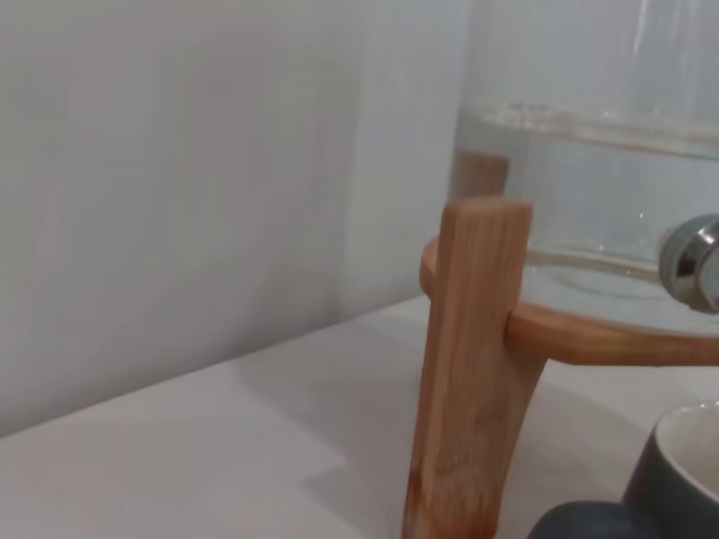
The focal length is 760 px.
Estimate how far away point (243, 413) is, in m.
0.396
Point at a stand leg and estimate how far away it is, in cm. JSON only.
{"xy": [479, 382], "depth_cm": 27.9}
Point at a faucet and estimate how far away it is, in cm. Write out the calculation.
Location: (702, 253)
Edges: (702, 216), (702, 311)
Span in pixels = 311 − 216 = 95 px
Real span ≈ 3.2 cm
Distance = focal length × real span / span in pixels = 760 × 3.2 / 95 = 25.6 cm
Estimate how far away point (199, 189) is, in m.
0.421
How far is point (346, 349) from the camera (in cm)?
48.2
